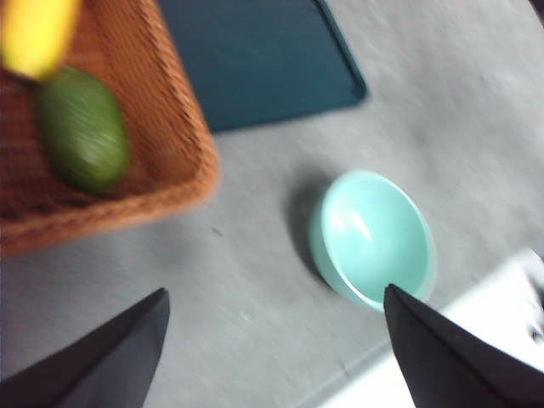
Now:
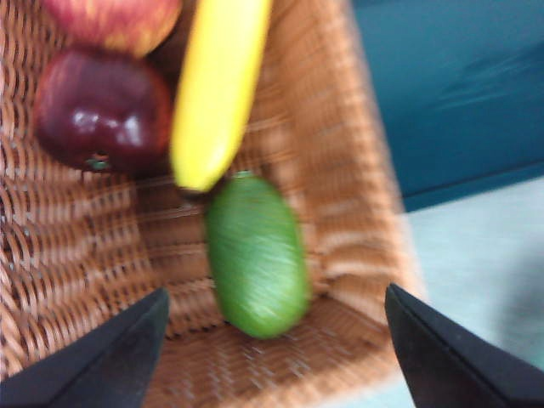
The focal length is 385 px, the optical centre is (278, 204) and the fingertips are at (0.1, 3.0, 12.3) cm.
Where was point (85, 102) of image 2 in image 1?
out of view
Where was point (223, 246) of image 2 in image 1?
[54, 113]
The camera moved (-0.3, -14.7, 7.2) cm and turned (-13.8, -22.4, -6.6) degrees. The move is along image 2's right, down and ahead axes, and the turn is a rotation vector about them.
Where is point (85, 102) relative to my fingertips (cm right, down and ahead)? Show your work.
Same point in image 1: out of view, so can't triangulate
Depth ≈ 17.0 cm
Right of the camera = (x - centre x) × depth / focal length = (85 - 278) × 17.0 / 385 = -8.5 cm
Down from the camera = (y - centre y) × depth / focal length = (102 - 204) × 17.0 / 385 = -4.5 cm
Offset = (right, down, depth) - fingertips = (-8.5, -4.5, 17.0) - (0.1, 3.0, 12.3) = (-8.6, -7.5, 4.7) cm
Is that point where the fingertips would close? no
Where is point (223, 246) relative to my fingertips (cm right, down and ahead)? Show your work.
Same point in image 1: (54, 113)
Lens distortion: small
Corrected for the turn = (54, 113) rotated by (13.8, 22.4, 6.6) degrees = (231, 9)
Disparity in y = 9 - 246 = -237 px
Pixels from centre = 9 - 204 = -195 px
Depth = (focal length × move down - pixels from centre × move ahead) / disparity = (385 × (-14.7) - (-195) × 7.2) / (-237) = (-5659.5 - (-1404)) / (-237) = -4255.5 / (-237) = 18.0 cm
Right of the camera = (x - centre x) × depth / focal length = (223 - 278) × 18.0 / 385 = -2.6 cm
Down from the camera = (y - centre y) × depth / focal length = (246 - 204) × 18.0 / 385 = 2.0 cm
Offset = (right, down, depth) - fingertips = (-2.6, 2.0, 18.0) - (0.1, 3.0, 12.3) = (-2.7, -1.0, 5.7) cm
Is that point where the fingertips would close? no
